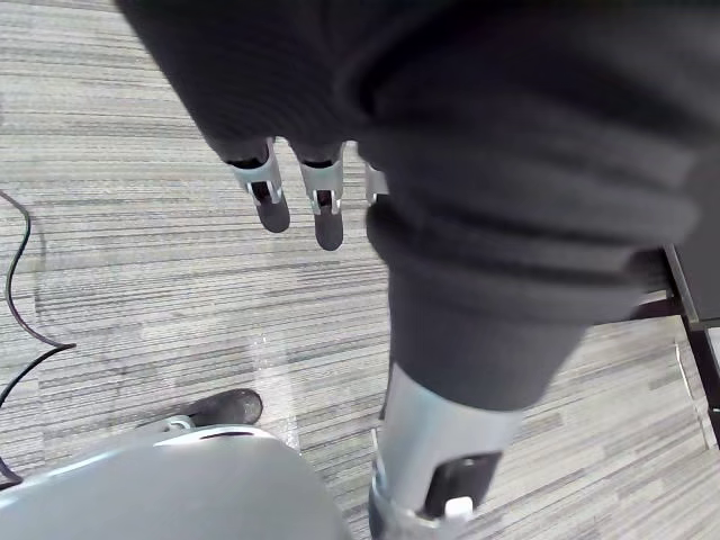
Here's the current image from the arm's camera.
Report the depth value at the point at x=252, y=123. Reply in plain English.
The point at x=252, y=123 is at a depth of 91 millimeters.

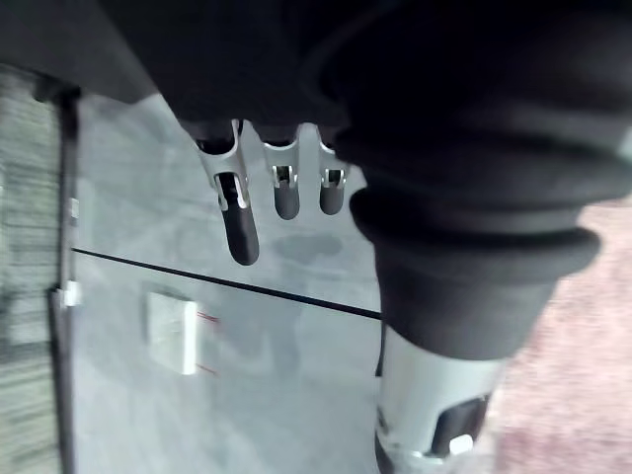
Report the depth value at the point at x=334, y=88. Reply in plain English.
The point at x=334, y=88 is at a depth of 61 millimeters.

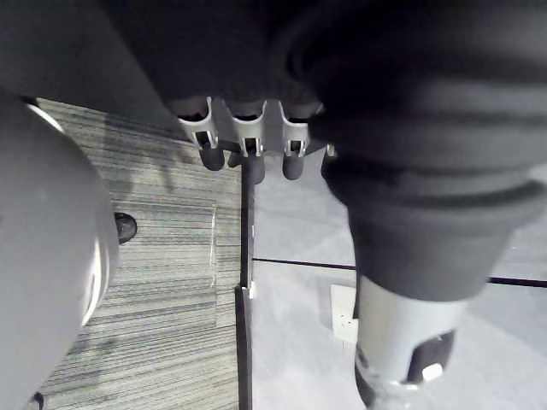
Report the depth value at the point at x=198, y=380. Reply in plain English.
The point at x=198, y=380 is at a depth of 596 millimeters.

